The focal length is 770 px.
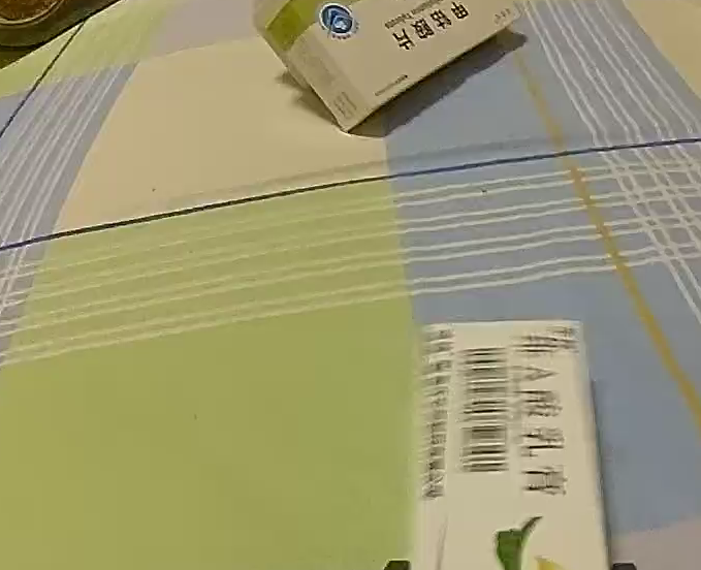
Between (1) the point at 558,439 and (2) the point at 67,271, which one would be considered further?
(2) the point at 67,271

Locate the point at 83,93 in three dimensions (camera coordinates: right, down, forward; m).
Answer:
(-0.160, -0.114, 0.426)

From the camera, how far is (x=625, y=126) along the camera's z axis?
31.2 cm

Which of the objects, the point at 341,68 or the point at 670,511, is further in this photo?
the point at 341,68

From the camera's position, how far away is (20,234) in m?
0.321

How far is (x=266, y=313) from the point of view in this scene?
252 millimetres

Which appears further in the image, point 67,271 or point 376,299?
point 67,271

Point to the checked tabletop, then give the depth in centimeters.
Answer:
(169, 399), 23.0 centimeters

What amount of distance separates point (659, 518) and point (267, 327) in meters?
0.134

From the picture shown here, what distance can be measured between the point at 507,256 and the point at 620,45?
191mm

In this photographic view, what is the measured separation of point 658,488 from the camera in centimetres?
17.5

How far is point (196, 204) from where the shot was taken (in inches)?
12.21

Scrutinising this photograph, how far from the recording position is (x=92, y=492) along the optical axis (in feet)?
0.678

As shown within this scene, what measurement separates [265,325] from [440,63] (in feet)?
0.532

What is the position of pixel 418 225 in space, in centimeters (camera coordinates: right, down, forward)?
(2.4, -2.1, 27.6)

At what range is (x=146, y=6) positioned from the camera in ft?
1.740

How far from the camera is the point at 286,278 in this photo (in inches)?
10.40

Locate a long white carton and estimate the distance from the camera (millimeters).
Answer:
[510,523], 141 millimeters

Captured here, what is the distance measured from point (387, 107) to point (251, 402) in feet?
0.574
